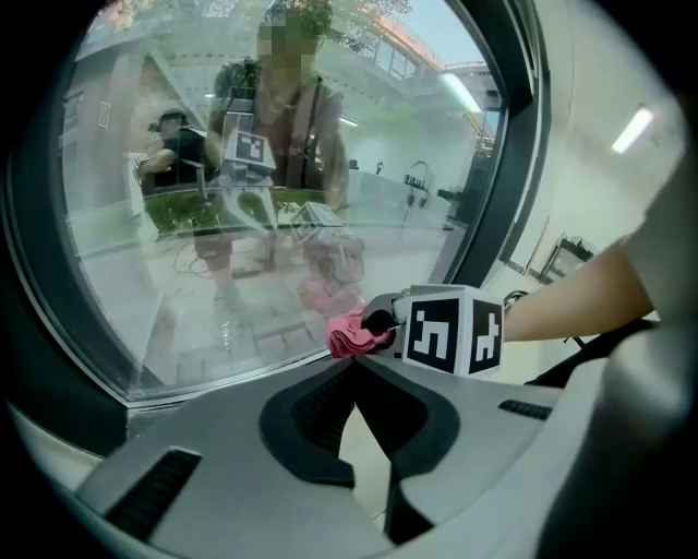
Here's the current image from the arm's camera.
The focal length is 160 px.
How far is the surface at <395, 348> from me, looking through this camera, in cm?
Approximately 18.6 cm
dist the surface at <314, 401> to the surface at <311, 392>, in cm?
Approximately 0.6 cm
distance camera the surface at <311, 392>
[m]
Approximately 0.063 m
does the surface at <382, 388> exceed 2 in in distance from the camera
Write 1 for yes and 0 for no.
1
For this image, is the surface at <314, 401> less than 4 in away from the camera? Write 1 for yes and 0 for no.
1
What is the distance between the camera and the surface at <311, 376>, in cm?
Approximately 7.7 cm
